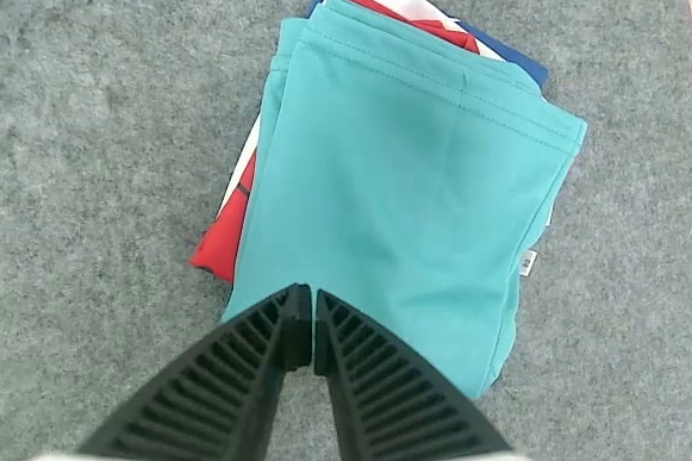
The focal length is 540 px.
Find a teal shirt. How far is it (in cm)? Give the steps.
Pixel: (415, 182)
Opposite edges: (257, 151), (537, 238)
Size in the image = sqrt((537 - 257)^2 + (238 - 151)^2) = 293 px
Actual size ≈ 14.4 cm
Depth = focal length * actual size / size in the image = 540 * 14.4 / 293 = 26.5 cm
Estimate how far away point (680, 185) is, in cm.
38.4
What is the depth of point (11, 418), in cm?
26.3
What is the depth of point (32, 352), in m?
0.267
